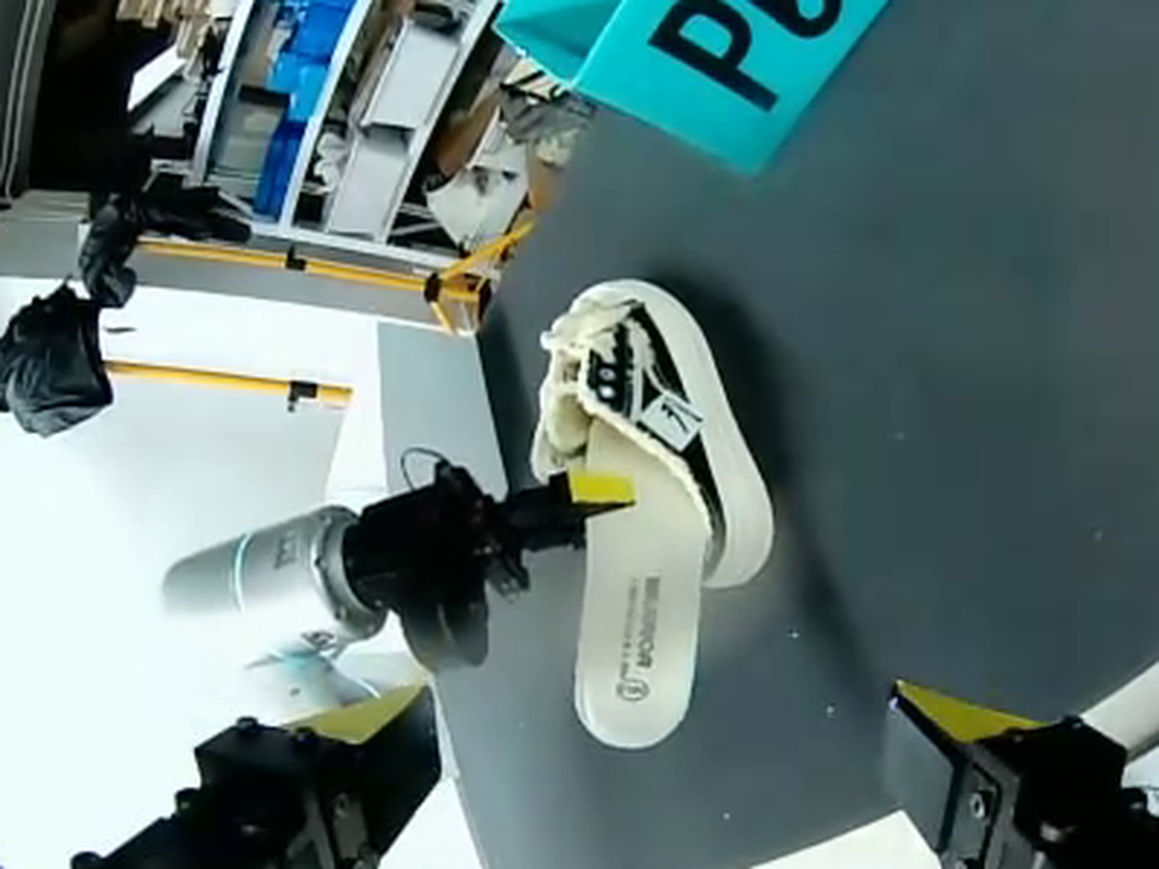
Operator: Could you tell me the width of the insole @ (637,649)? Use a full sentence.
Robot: The span of the insole @ (637,649) from edge to edge is 6.7 cm.
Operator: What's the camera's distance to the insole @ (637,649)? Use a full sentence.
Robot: The scene depth at the insole @ (637,649) is 32.5 cm.
